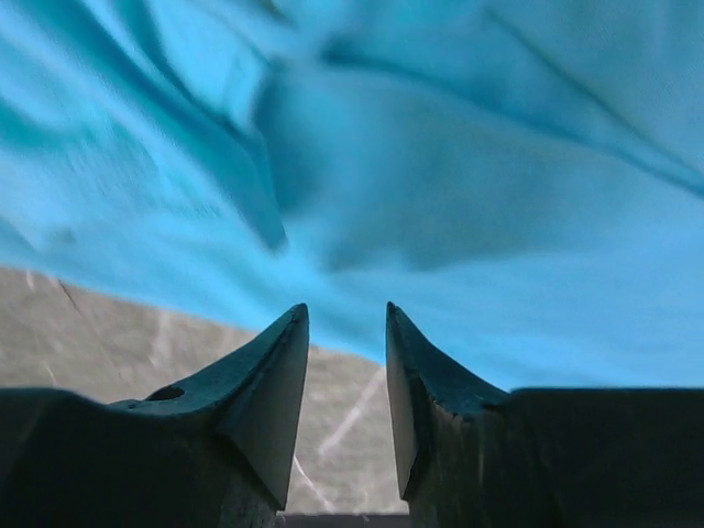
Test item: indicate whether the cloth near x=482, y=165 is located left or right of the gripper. Right.
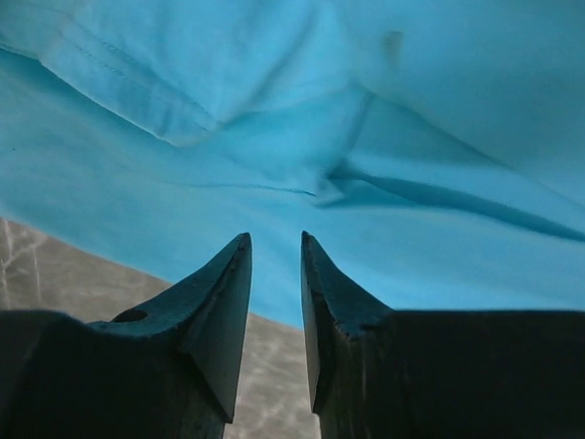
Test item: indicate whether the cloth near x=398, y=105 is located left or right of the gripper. Right.
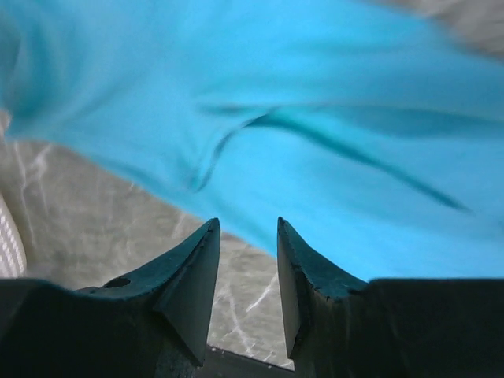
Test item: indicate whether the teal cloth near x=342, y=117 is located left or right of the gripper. Right.
